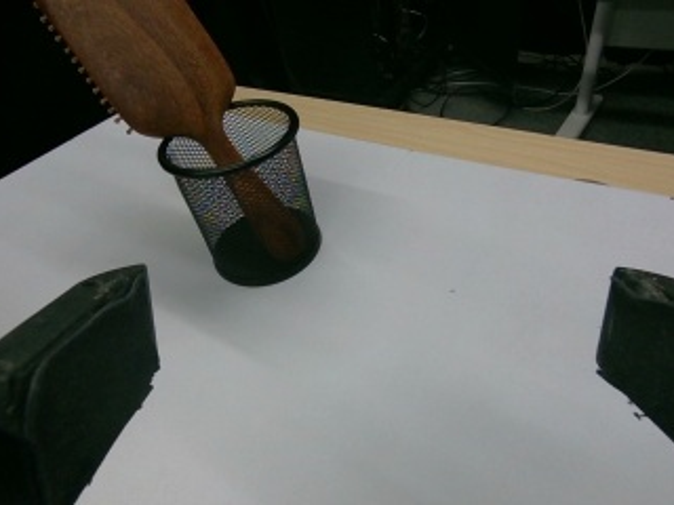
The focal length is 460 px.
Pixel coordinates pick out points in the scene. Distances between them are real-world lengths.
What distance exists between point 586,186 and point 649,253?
74 millimetres

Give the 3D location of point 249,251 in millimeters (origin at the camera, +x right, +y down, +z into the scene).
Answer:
(-57, -1, 299)

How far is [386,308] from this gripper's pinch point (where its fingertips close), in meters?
0.177

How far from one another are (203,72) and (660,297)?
0.282 metres

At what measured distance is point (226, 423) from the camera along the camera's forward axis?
246 mm

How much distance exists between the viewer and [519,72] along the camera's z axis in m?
1.877

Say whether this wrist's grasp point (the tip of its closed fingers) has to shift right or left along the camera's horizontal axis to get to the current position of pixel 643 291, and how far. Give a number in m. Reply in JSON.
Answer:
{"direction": "right", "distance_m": 0.043}

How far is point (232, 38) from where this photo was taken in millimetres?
1501

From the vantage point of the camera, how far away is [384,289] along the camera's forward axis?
0.298 meters

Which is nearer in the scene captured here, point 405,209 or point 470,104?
point 405,209

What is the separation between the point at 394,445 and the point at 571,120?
1.573 meters

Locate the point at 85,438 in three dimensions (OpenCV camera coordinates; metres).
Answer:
(-0.036, 0.027, 0.065)

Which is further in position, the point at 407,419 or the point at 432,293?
the point at 432,293

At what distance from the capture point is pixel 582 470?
0.202 metres

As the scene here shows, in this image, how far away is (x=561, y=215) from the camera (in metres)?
0.319

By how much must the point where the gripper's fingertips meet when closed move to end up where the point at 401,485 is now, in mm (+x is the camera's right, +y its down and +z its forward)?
(21, 101, 97)

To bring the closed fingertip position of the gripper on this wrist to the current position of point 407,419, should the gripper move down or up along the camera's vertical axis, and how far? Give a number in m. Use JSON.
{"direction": "down", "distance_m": 0.078}

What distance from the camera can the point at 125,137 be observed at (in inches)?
20.90

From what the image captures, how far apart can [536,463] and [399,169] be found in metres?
0.255

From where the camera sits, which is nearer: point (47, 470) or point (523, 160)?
point (47, 470)

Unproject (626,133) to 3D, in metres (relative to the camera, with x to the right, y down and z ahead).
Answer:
(0.926, -0.381, 1.457)

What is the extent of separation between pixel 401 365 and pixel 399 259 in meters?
0.083

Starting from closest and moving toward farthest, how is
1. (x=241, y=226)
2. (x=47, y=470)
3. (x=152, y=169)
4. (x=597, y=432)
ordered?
(x=47, y=470)
(x=597, y=432)
(x=241, y=226)
(x=152, y=169)

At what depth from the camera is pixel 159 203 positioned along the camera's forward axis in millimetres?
418

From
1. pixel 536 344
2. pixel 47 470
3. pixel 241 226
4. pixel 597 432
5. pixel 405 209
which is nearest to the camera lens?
pixel 47 470

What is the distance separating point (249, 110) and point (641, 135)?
154.4 cm

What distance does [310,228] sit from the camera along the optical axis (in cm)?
32.1
